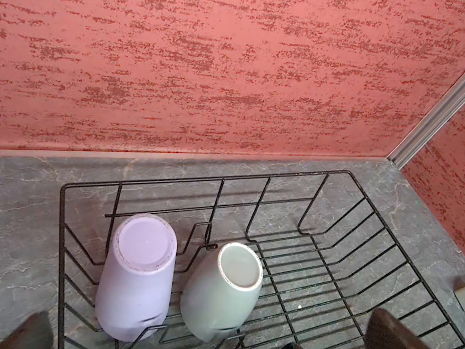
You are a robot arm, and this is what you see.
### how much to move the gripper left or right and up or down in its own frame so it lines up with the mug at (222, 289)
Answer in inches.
right 0.6in, down 7.1in

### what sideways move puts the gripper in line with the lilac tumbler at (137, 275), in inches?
left 2.4in

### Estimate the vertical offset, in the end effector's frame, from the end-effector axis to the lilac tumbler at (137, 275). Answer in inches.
down 5.2in

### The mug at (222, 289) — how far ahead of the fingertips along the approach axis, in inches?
approximately 6.6in

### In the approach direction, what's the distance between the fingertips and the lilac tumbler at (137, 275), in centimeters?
approximately 13.8cm

